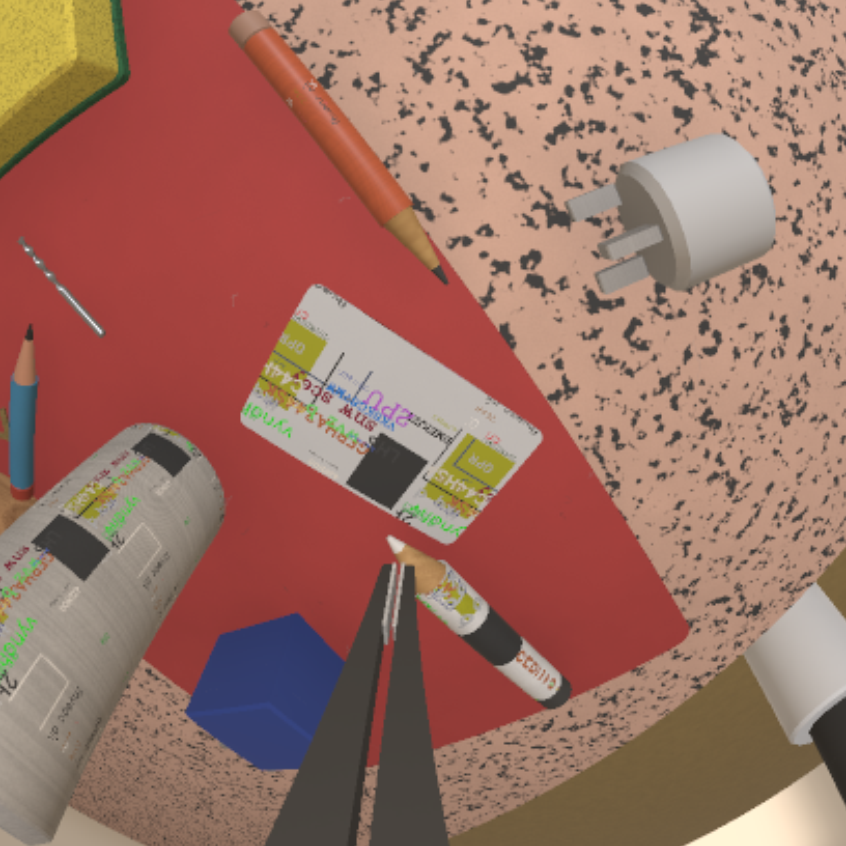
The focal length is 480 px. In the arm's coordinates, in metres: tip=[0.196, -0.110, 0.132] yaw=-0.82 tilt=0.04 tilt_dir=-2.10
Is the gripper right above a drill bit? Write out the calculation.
Drill bit: at (65, 291)
Spot straight below the gripper: (415, 449)
Error right in the picture ≈ -0.127 m
Error up in the picture ≈ 0.058 m
Picture right, in the arm's axes = (cos(yaw), sin(yaw)) = (cos(-0.82), sin(-0.82)) = (0.682, -0.731)
Picture up, in the arm's axes = (-sin(yaw), cos(yaw)) = (0.731, 0.682)
Move = error right × picture right + error up × picture up = -0.127 × (0.682, -0.731) + 0.058 × (0.731, 0.682) = (-0.044, 0.132) m
Target = tip + move = (0.196, -0.110) + (-0.044, 0.132) = (0.152, 0.022) m
Distance to move = √((-0.044)² + 0.132²) = 0.139 m
Lined up (within 0.02 m)? 0.139 ≥ 0.02, so no
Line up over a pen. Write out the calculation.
Pen: at (334, 133)
Spot straight below the gripper: (415, 449)
Error right in the picture ≈ -0.021 m
Error up in the picture ≈ 0.095 m
Picture right, in the arm's axes = (cos(yaw), sin(yaw)) = (cos(-0.82), sin(-0.82)) = (0.682, -0.731)
Picture up, in the arm's axes = (-sin(yaw), cos(yaw)) = (0.731, 0.682)
Move = error right × picture right + error up × picture up = -0.021 × (0.682, -0.731) + 0.095 × (0.731, 0.682) = (0.055, 0.080) m
Target = tip + move = (0.196, -0.110) + (0.055, 0.080) = (0.251, -0.030) m
Distance to move = √(0.055² + 0.080²) = 0.097 m
Lined up before moving (within 0.02 m)? 0.097 ≥ 0.02, so no
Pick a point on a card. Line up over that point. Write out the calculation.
Card: at (384, 417)
Spot straight below the gripper: (415, 449)
Error right in the picture ≈ -0.009 m
Error up in the picture ≈ 0.011 m
Picture right, in the arm's axes = (cos(yaw), sin(yaw)) = (cos(-0.82), sin(-0.82)) = (0.682, -0.731)
Picture up, in the arm's axes = (-sin(yaw), cos(yaw)) = (0.731, 0.682)
Move = error right × picture right + error up × picture up = -0.009 × (0.682, -0.731) + 0.011 × (0.731, 0.682) = (0.002, 0.014) m
Target = tip + move = (0.196, -0.110) + (0.002, 0.014) = (0.198, -0.096) m
Distance to move = √(0.002² + 0.014²) = 0.014 m
Lined up before moving (within 0.02 m)? 0.014 < 0.02, so yes
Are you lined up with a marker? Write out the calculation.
Marker: at (482, 627)
Spot straight below the gripper: (415, 449)
Error right in the picture ≈ 0.025 m
Error up in the picture ≈ -0.066 m
Picture right, in the arm's axes = (cos(yaw), sin(yaw)) = (cos(-0.82), sin(-0.82)) = (0.682, -0.731)
Picture up, in the arm's axes = (-sin(yaw), cos(yaw)) = (0.731, 0.682)
Move = error right × picture right + error up × picture up = 0.025 × (0.682, -0.731) + (-0.066) × (0.731, 0.682) = (-0.031, -0.063) m
Target = tip + move = (0.196, -0.110) + (-0.031, -0.063) = (0.165, -0.173) m
Distance to move = √((-0.031)² + (-0.063)²) = 0.070 m
Lined up (within 0.02 m)? 0.070 ≥ 0.02, so no
